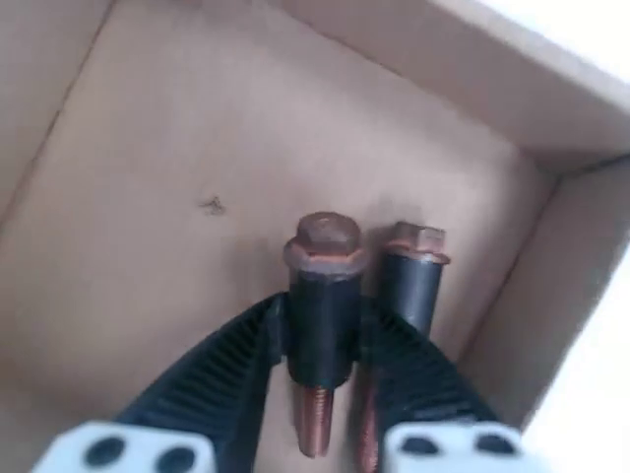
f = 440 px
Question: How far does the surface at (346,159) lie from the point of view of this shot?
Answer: 0.140 m

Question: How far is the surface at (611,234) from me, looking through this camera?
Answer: 0.102 m

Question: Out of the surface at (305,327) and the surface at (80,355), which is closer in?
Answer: the surface at (305,327)

